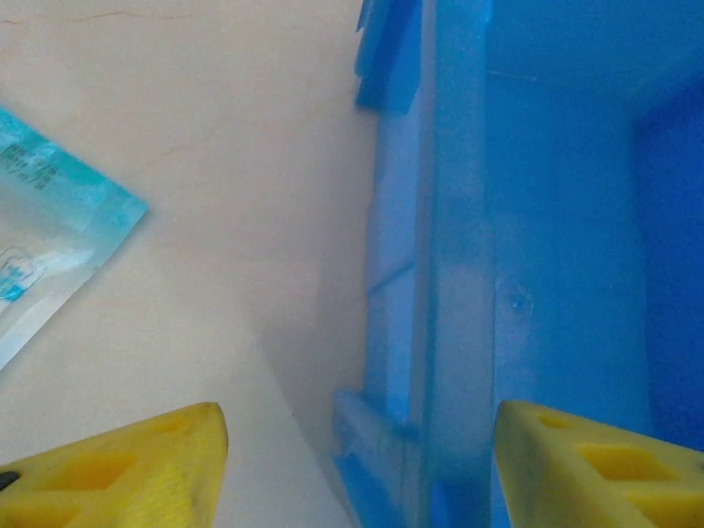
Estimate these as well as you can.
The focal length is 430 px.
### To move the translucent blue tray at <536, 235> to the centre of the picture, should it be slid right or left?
left

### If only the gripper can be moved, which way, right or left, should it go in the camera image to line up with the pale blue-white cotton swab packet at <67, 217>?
left

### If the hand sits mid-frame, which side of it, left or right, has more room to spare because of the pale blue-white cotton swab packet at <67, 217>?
right

